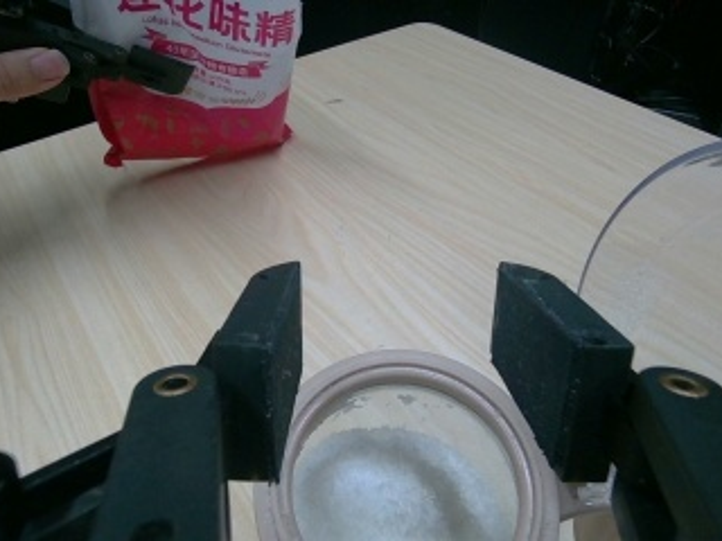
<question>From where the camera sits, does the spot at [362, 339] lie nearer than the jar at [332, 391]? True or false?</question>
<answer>False</answer>
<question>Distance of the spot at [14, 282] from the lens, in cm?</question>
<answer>Estimated at 30.6 centimetres.</answer>
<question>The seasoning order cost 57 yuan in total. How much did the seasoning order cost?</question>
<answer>57 yuan</answer>
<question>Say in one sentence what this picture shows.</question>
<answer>Two black gripper jaws are on either side of a round container with white contents on a light wooden table, with a red and white bag further back.</answer>
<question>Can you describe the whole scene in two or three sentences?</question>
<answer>A light wood-grain table holds a round, pale-rimmed container with white contents, set between two dark gripper jaws. A red and white bag with Chinese writing stands at the upper left, near a hand and a black tool, and part of a clear round object shows at the right. The background beyond the table is dark.</answer>
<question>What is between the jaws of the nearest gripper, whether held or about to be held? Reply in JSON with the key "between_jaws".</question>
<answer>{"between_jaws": "round container with white contents"}</answer>
